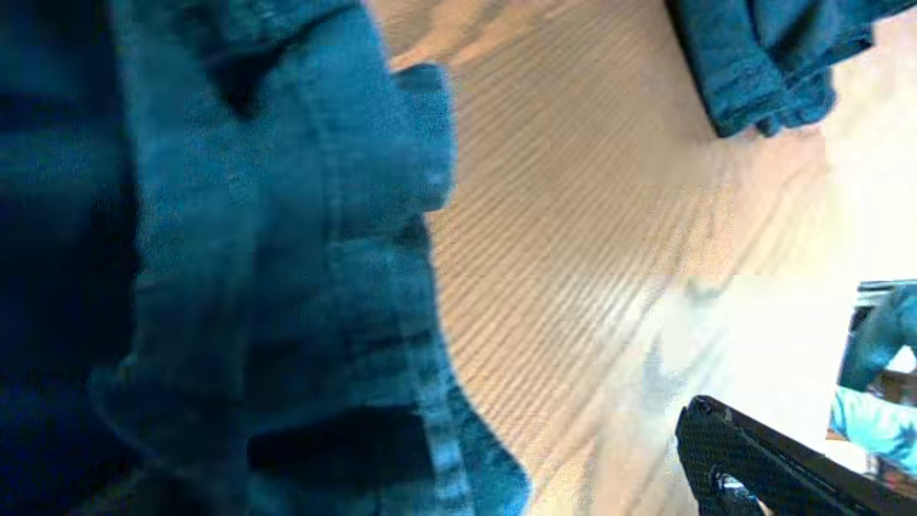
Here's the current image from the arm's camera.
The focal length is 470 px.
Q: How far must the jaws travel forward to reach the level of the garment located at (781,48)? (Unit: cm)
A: 32.1 centimeters.
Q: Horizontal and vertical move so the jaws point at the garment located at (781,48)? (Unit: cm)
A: 24.6 centimeters right and 6.2 centimeters up.
